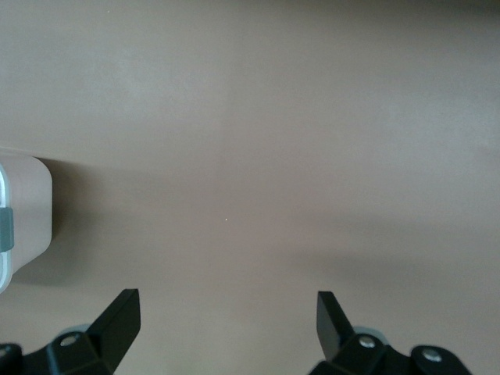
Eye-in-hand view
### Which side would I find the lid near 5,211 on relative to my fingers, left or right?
left

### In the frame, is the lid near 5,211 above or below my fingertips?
above

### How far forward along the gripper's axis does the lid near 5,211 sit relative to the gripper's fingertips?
10.5 inches

